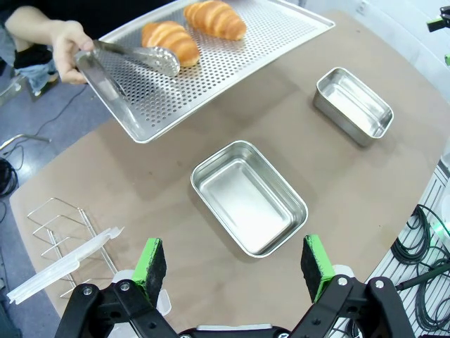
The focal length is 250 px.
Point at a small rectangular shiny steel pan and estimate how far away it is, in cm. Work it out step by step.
Position in the image: (255, 204)
Edges: (220, 222), (277, 172)
Size in the image = √((277 − 220)² + (222 − 172)²) = 76 px
Real size ≈ 13.0 cm
Distance from the camera = focal length × real size / size in the image = 250 × 13.0 / 76 = 42.8 cm
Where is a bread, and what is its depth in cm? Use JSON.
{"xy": [213, 17], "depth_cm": 34.3}
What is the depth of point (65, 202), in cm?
43.9
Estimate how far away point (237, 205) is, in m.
0.452
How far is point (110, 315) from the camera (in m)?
0.086
